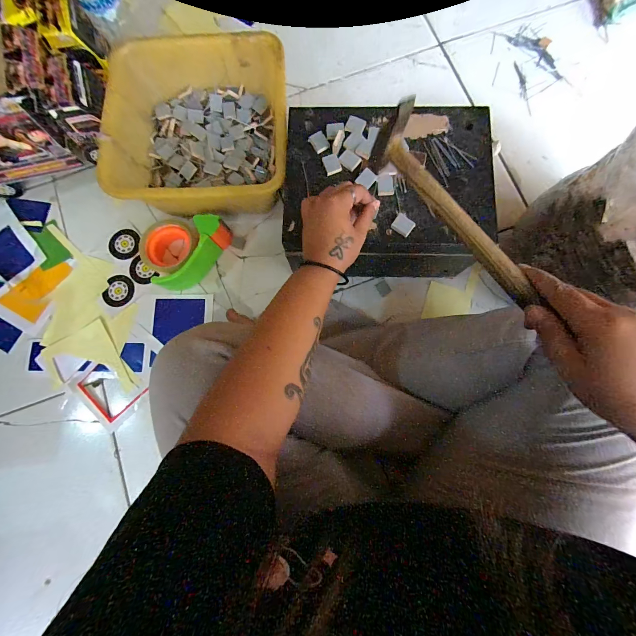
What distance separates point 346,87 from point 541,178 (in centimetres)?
38.9

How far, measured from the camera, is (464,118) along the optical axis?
1.313ft

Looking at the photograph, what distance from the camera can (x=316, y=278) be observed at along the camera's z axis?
309mm

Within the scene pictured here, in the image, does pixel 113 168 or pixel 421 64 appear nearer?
pixel 113 168

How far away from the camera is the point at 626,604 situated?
21.7cm

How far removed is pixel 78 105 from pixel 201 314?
356 millimetres

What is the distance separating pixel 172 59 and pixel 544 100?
2.209ft

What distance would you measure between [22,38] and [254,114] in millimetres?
329

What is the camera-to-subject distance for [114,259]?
528 millimetres

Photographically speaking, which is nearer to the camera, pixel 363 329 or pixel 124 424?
pixel 363 329

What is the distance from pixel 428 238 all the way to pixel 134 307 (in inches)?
19.37

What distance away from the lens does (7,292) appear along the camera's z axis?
51.3 cm

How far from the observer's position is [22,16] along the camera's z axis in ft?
1.40

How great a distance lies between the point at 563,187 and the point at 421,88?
1.129ft

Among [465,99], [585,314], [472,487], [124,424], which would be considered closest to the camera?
[585,314]

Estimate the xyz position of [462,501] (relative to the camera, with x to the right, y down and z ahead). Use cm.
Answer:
(15.6, 19.8, 31.5)

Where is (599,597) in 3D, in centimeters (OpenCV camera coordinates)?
(22.1, 21.9, 22.9)

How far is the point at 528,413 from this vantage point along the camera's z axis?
0.988ft

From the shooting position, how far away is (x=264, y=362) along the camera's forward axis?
0.27 metres

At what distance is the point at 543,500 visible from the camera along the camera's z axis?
27.9 centimetres

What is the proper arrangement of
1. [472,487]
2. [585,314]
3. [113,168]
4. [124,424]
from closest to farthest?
[585,314]
[472,487]
[113,168]
[124,424]

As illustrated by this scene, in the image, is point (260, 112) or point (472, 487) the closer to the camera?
point (472, 487)

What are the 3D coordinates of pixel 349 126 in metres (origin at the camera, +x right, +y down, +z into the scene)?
(0.043, -0.261, 0.398)
